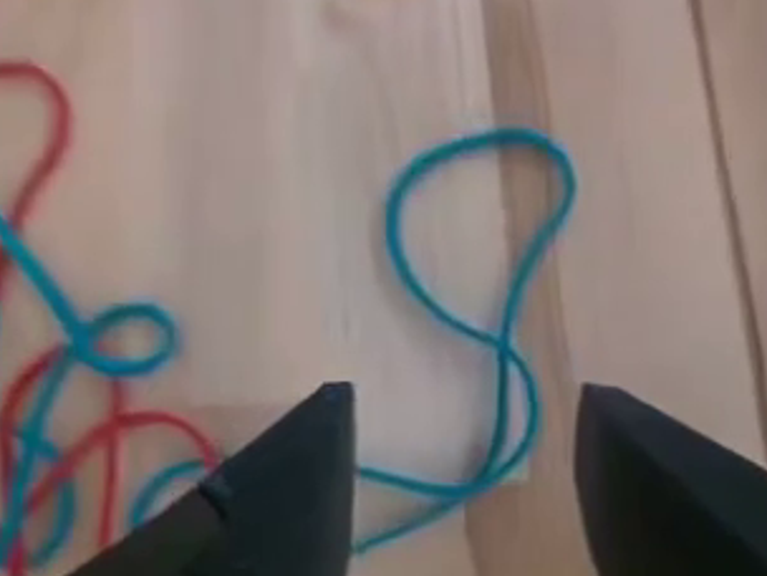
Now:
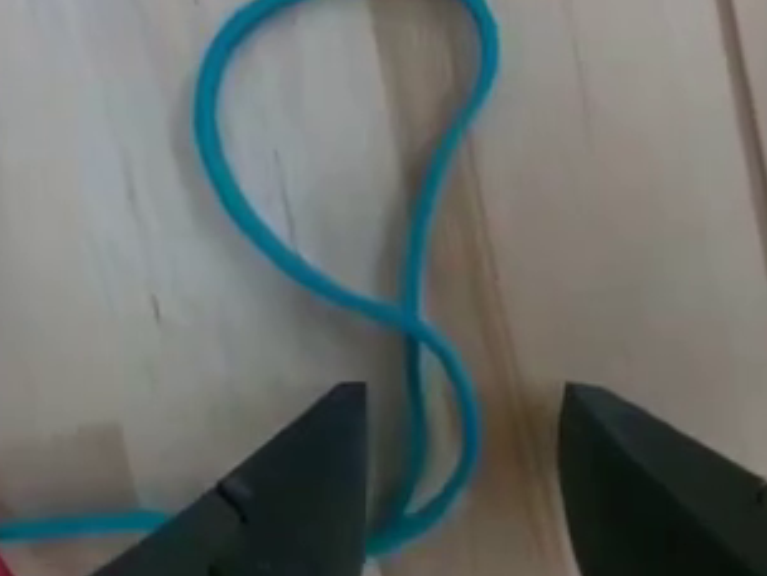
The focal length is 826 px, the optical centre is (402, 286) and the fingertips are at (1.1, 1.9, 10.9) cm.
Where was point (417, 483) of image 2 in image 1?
[497, 448]
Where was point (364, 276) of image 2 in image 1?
[477, 315]
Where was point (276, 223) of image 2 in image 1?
[425, 277]
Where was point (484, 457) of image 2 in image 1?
[543, 435]
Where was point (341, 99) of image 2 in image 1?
[477, 208]
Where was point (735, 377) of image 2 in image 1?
[723, 412]
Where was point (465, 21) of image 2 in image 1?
[557, 171]
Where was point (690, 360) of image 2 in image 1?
[689, 394]
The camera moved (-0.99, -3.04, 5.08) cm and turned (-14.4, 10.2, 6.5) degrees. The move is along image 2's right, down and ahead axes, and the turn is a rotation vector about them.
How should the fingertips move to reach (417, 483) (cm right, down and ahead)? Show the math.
Same point in image 1: (497, 448)
Lens distortion: small
With the camera's turn undone = (497, 448) rotated by (14.4, -10.2, -6.5) degrees = (354, 235)
Shift in y = 235 − 483 = -248 px
Pixels from centre = 235 − 286 = -51 px
Depth = (focal length × move down − pixels from centre × move ahead) ÷ shift = (826 × (-3.04) − (-51) × 5.08) ÷ (-248) = (-2511.04 − (-259.08)) ÷ (-248) = -2251.96 ÷ (-248) = 9.1 cm
Right of the camera = (x − centre x) × depth ÷ focal length = (417 − 402) × 9.1 ÷ 826 = 0.2 cm
Down from the camera = (y − centre y) × depth ÷ focal length = (483 − 286) × 9.1 ÷ 826 = 2.2 cm
Offset = (right, down, depth) − fingertips = (0.2, 2.2, 9.1) − (1.1, 1.9, 10.9) = (-0.9, 0.3, -1.8) cm
If I closed now, would that point be between the fingertips? yes
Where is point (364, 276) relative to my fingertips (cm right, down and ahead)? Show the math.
Same point in image 1: (477, 315)
Lens distortion: small
With the camera's turn undone = (477, 315) rotated by (14.4, -10.2, -6.5) degrees = (320, 104)
Shift in y = 104 − 276 = -172 px
Pixels from centre = 104 − 286 = -182 px
Depth = (focal length × move down − pixels from centre × move ahead) ÷ shift = (826 × (-3.04) − (-182) × 5.08) ÷ (-172) = (-2511.04 − (-924.56)) ÷ (-172) = -1586.48 ÷ (-172) = 9.2 cm
Right of the camera = (x − centre x) × depth ÷ focal length = (364 − 402) × 9.2 ÷ 826 = -0.4 cm
Down from the camera = (y − centre y) × depth ÷ focal length = (276 − 286) × 9.2 ÷ 826 = -0.1 cm
Offset = (right, down, depth) − fingertips = (-0.4, -0.1, 9.2) − (1.1, 1.9, 10.9) = (-1.5, -2.0, -1.7) cm
If I closed now, would that point be between the fingertips? no
